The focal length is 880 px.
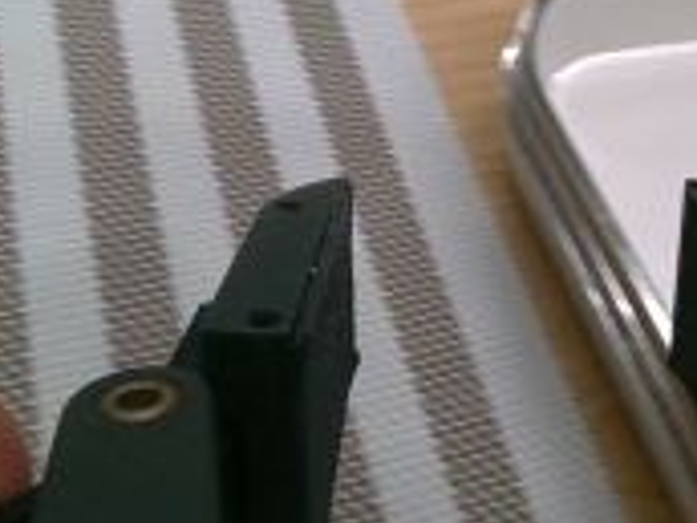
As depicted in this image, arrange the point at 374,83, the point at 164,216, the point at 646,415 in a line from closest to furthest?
the point at 646,415
the point at 164,216
the point at 374,83

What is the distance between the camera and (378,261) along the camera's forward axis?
6.25 inches

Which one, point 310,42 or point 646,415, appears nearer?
point 646,415

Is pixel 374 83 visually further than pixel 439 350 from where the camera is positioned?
Yes

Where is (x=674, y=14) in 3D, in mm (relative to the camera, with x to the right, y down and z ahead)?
(71, -54, 182)

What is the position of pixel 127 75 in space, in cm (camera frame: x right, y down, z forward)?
(-4.2, -3.6, 17.2)

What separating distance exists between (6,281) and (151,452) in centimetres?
9.2

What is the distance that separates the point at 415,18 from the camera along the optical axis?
0.192 m

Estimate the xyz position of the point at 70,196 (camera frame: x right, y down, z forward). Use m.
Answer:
(-0.047, -0.011, 0.157)

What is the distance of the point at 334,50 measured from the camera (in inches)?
7.21

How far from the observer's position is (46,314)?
0.478 ft

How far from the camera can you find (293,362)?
2.94 inches

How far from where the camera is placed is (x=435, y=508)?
0.451 feet

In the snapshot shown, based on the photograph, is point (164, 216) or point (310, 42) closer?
point (164, 216)

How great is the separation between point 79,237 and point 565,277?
85mm

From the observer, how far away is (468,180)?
17.1 cm

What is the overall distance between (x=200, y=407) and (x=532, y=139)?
100 mm

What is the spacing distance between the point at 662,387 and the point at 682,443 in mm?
13

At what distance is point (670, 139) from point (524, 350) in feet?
0.192

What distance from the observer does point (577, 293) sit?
0.500 feet

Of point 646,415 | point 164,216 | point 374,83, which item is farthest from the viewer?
point 374,83

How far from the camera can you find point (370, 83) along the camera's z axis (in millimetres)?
180

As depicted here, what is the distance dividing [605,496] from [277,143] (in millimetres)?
86
